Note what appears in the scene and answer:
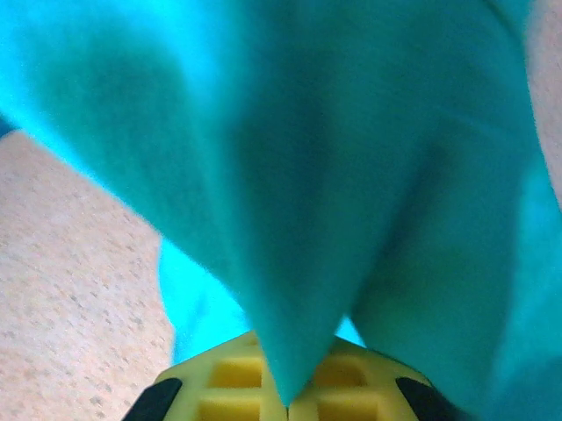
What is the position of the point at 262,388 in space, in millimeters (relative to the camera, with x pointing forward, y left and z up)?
(61, 3, -31)

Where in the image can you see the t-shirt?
[351, 175]

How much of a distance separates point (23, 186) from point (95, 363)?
250 mm

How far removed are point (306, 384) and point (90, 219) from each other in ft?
1.052

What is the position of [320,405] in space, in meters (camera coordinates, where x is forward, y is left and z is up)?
(0.057, -0.006, -0.032)

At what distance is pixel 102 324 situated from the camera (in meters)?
0.253

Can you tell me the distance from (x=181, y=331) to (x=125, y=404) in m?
0.054

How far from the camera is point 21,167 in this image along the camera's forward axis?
0.398m

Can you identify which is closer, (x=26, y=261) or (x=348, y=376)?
(x=348, y=376)

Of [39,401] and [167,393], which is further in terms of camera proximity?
[39,401]

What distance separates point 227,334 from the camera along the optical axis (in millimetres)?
226

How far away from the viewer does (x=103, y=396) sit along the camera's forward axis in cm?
22.2

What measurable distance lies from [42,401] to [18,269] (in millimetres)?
131

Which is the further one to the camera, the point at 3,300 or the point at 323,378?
the point at 3,300

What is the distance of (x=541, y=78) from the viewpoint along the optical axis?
0.981 feet

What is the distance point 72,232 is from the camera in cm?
31.7

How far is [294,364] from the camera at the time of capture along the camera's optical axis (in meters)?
0.067

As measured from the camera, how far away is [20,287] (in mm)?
292
